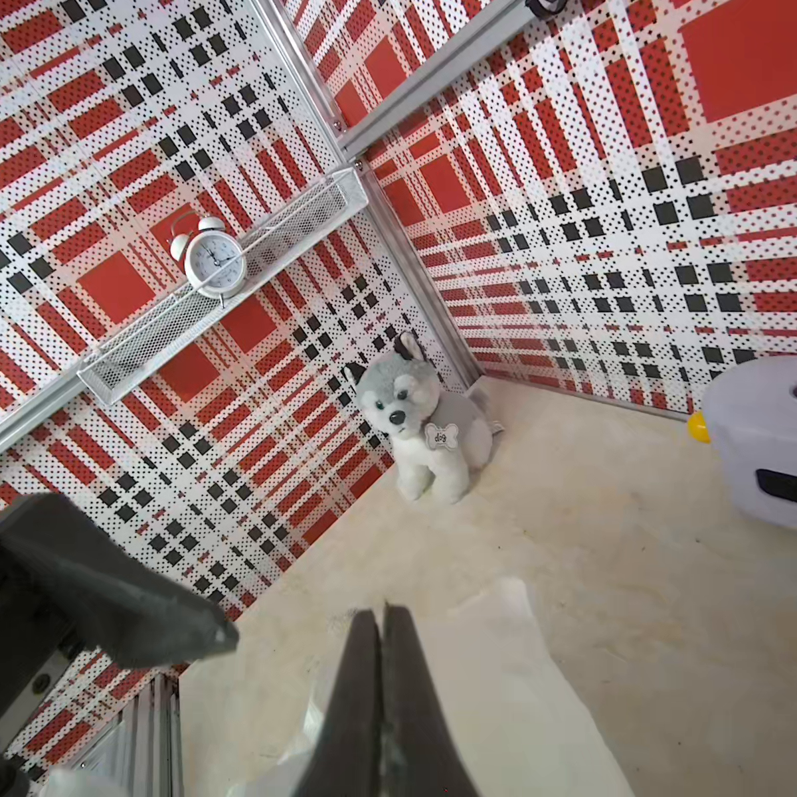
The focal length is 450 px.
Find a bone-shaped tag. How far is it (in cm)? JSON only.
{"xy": [442, 438], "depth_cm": 62.6}
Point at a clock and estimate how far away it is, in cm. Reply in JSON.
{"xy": [211, 256], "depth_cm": 59.5}
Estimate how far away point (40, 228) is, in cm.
58.7
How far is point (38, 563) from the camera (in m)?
0.145
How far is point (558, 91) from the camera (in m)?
0.427
